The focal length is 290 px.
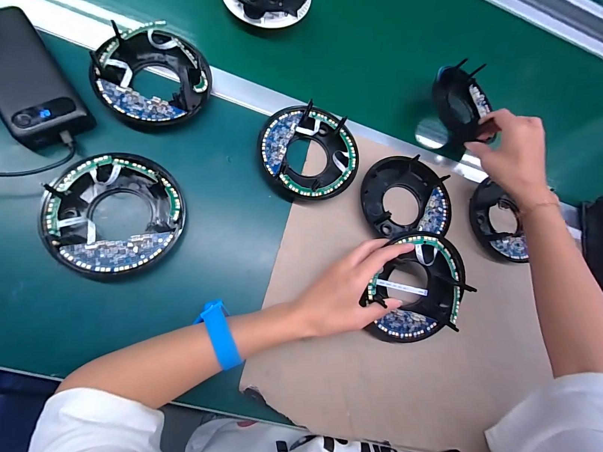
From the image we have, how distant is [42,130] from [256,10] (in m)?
0.294

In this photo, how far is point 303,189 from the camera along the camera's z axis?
0.345 meters

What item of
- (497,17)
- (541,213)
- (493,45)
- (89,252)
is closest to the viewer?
(89,252)

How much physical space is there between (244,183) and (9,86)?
260 mm

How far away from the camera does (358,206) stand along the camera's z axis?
367mm

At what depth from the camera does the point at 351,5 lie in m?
0.598

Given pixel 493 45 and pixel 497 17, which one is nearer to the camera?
pixel 497 17

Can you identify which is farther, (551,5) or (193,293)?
(551,5)

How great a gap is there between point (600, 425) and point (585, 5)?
90.2cm

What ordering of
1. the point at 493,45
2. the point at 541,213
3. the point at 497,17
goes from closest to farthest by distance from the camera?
the point at 541,213 < the point at 497,17 < the point at 493,45

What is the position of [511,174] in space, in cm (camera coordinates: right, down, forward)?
(24.8, -6.1, 33.7)

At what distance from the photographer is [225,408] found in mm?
279

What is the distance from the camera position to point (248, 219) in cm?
34.6

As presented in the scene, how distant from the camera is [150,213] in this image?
1.033 ft

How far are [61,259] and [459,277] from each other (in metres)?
0.428

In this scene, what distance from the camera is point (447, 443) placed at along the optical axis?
0.325m

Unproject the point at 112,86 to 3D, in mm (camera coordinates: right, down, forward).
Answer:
(-219, -161, 330)

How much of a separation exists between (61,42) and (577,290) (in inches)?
24.88

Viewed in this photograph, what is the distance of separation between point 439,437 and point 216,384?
0.853ft

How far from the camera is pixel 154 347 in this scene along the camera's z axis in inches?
10.75

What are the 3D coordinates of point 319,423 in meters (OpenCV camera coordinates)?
(0.019, 0.207, 0.300)

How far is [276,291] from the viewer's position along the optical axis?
0.328m

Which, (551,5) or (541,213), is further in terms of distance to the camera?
(551,5)
